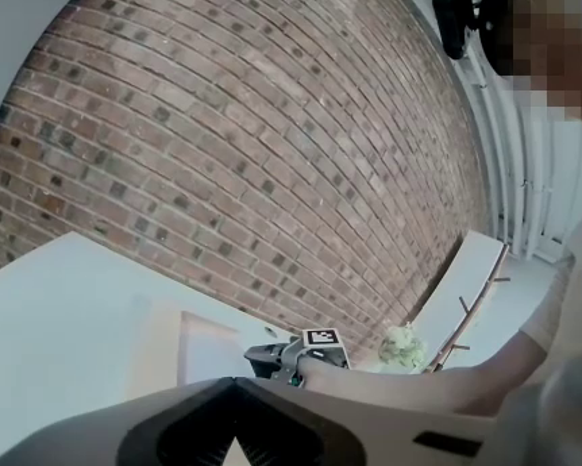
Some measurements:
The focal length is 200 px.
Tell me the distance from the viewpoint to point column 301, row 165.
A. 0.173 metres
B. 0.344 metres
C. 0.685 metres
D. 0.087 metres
C
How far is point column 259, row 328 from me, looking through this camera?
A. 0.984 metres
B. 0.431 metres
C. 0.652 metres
C
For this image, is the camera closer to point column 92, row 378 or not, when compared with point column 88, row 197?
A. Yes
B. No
A
